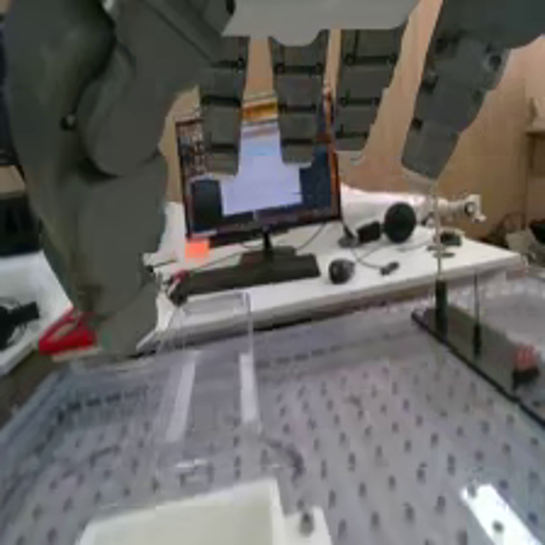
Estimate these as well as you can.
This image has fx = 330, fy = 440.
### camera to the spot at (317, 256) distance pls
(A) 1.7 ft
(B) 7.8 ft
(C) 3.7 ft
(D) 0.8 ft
(C) 3.7 ft

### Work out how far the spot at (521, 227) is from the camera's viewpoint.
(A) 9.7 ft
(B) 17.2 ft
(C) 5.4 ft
(A) 9.7 ft

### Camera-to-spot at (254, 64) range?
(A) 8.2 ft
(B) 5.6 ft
(A) 8.2 ft

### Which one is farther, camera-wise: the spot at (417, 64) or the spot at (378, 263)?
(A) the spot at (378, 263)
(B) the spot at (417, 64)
(B) the spot at (417, 64)

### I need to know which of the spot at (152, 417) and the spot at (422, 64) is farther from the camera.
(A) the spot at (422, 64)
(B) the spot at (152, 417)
(A) the spot at (422, 64)

